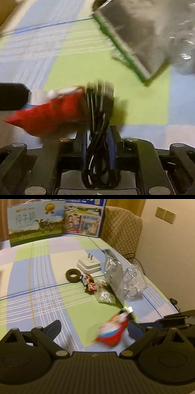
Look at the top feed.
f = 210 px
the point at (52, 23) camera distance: 13.6 inches.
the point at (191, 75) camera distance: 7.8 inches.
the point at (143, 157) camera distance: 3.1 inches.
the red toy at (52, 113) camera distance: 6.6 inches.
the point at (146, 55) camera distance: 7.8 inches.
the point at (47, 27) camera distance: 13.5 inches.
